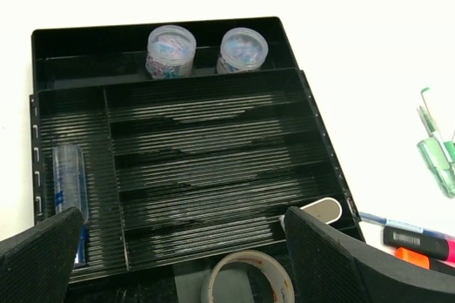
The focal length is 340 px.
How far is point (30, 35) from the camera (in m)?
0.456
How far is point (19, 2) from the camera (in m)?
0.475
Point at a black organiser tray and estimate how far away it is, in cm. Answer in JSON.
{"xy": [197, 160], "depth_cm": 41.1}
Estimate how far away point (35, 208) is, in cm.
31.8
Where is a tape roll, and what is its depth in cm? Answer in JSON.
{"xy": [274, 272], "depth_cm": 34.6}
